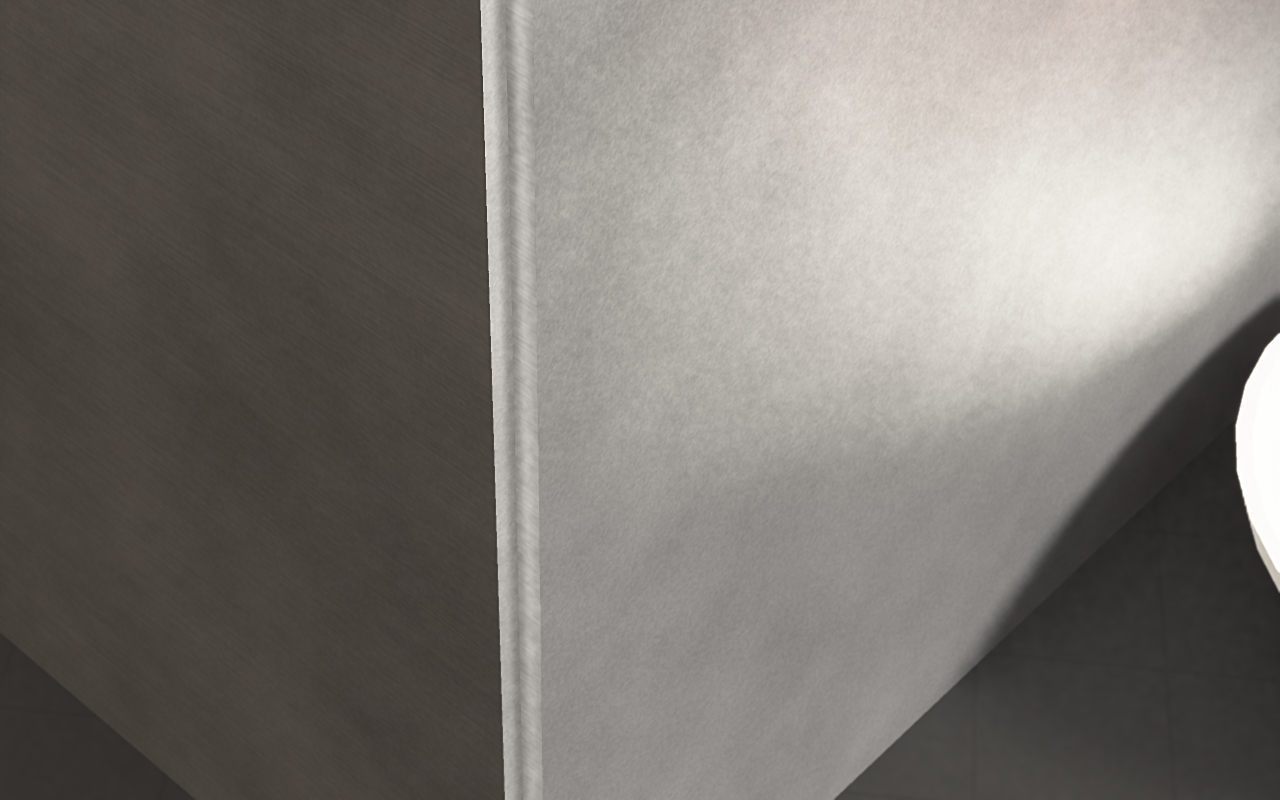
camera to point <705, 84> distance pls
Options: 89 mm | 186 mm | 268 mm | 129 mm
268 mm
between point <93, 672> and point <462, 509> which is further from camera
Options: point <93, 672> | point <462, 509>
point <93, 672>
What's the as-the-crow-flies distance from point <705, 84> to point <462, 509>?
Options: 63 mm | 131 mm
63 mm
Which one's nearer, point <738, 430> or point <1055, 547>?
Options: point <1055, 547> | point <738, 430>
point <738, 430>
